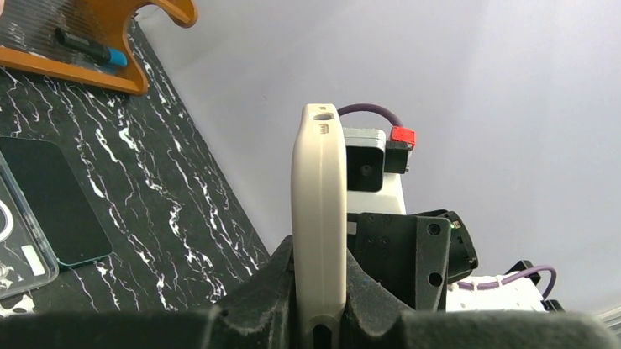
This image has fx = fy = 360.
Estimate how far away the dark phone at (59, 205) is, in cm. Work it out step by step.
Physical span: about 14.5 cm
Edge pixels: (24, 139), (89, 261)
Span in pixels = sqrt((89 - 24)^2 + (261 - 139)^2) = 138 px
Distance from the camera = focal length * physical span / span in pixels = 360 * 14.5 / 138 = 37.8 cm
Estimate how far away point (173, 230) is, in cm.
53.6
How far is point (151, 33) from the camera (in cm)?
80.2
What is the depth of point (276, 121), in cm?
78.0
